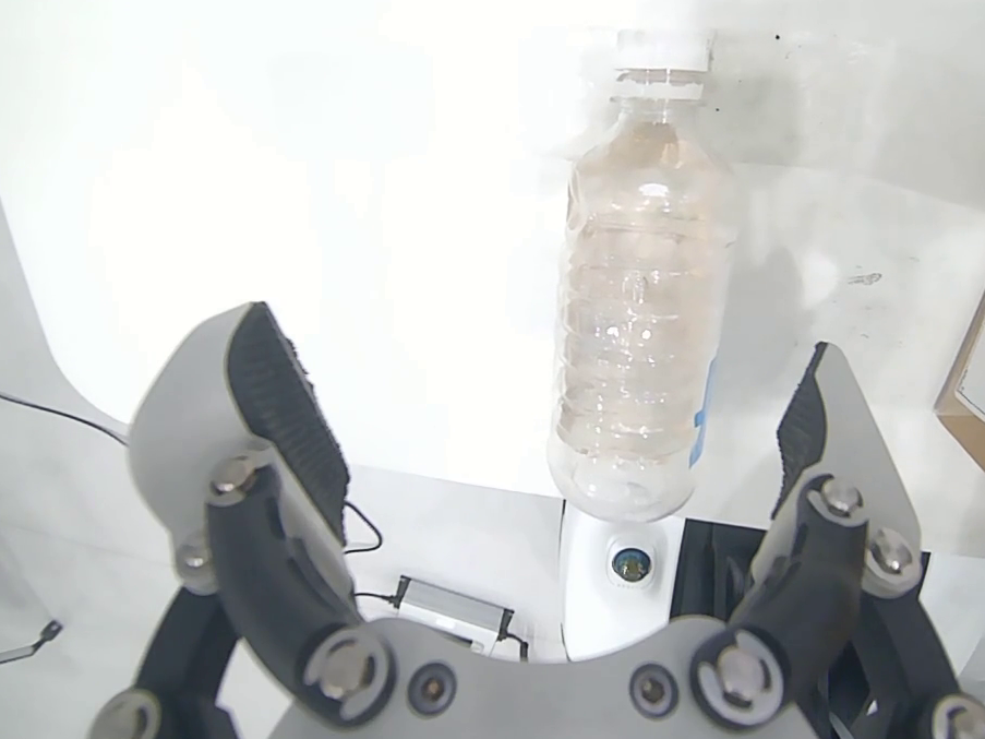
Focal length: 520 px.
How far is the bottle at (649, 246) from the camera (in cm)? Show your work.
Physical size ≈ 17.4 cm
Edge pixels: (622, 520), (671, 34)
Size in pixels = sqrt((671 - 622)^2 + (520 - 34)^2) = 488 px
Depth = focal length * physical size / size in pixels = 520 * 17.4 / 488 = 18.5 cm
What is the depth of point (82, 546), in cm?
137.4
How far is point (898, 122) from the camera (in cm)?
19.3
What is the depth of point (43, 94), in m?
0.231
